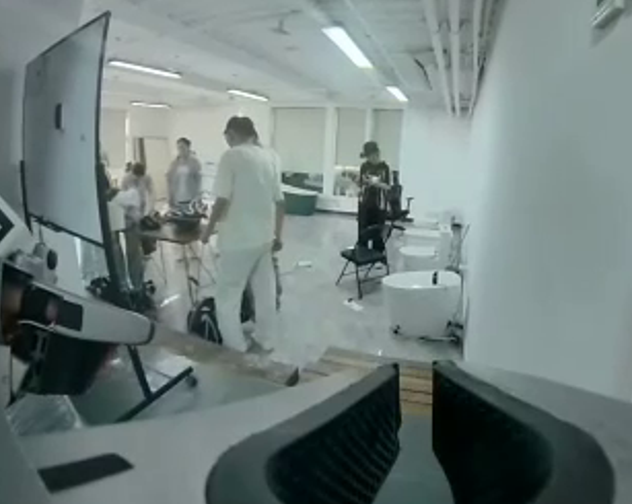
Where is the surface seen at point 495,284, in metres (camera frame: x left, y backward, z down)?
(-0.794, -1.250, 0.171)

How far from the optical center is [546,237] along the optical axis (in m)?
0.552

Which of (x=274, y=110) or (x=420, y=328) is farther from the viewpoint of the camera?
(x=274, y=110)

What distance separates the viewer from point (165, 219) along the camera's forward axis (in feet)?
11.145

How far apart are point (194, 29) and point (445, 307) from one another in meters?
3.971

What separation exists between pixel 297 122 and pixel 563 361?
458.0 cm

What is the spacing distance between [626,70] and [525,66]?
822mm

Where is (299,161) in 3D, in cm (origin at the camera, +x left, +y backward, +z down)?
(28.0, -459.9, -133.4)

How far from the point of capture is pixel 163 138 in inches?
192.82

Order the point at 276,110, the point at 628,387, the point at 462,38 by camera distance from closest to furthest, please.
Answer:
the point at 628,387, the point at 462,38, the point at 276,110

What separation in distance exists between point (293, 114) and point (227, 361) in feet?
11.829

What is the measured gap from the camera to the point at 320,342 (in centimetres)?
260.1

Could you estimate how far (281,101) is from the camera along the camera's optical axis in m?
4.360

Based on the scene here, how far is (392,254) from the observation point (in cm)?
362.5

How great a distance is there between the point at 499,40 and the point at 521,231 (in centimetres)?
161.1

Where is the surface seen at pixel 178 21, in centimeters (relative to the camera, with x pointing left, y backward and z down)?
(166.5, -289.8, -238.6)

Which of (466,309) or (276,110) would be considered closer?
(466,309)

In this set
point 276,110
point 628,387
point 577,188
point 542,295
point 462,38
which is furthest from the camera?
point 276,110

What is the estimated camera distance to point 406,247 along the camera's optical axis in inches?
139.71

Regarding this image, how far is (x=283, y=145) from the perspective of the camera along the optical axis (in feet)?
15.024

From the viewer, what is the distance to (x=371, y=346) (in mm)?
2491

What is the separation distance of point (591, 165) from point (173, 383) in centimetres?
197.8

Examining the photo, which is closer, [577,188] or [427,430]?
[577,188]
